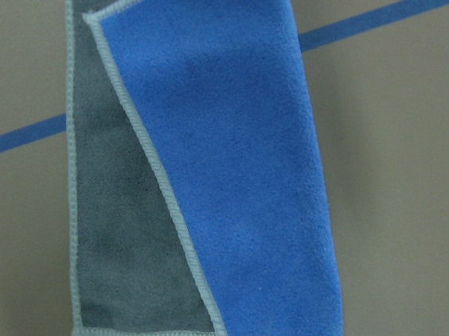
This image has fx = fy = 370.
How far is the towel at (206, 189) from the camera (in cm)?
21.6
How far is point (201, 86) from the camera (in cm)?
21.0
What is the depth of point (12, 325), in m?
0.231
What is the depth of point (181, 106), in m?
0.212
